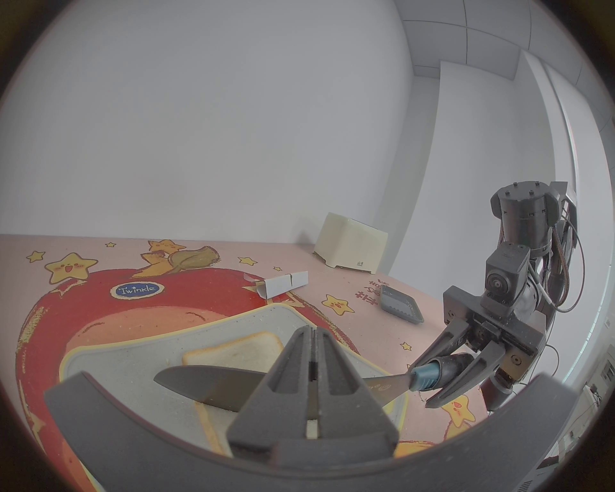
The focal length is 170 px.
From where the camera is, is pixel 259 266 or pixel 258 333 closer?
pixel 258 333

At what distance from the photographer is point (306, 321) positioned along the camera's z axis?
207 mm

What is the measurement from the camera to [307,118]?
448mm

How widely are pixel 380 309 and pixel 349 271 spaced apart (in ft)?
0.682

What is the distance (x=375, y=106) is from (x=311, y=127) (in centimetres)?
60.5

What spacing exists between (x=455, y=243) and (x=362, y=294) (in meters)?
1.148

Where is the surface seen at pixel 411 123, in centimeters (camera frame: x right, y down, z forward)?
(98.0, -115.9, 120.6)

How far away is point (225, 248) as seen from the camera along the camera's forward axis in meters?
0.357

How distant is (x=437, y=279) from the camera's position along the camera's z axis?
1061 millimetres

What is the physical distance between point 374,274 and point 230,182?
55.2 centimetres

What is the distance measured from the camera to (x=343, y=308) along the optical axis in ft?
0.909

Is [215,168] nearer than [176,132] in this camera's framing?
No

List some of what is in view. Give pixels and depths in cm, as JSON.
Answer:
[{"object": "small dark grey tray", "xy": [400, 302], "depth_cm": 38.3}]

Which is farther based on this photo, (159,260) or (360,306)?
(360,306)

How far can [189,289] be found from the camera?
0.598ft

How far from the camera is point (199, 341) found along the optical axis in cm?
12.0

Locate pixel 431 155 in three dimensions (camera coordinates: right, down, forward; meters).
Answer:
(0.975, -0.709, 1.028)

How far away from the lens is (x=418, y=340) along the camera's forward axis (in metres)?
0.236
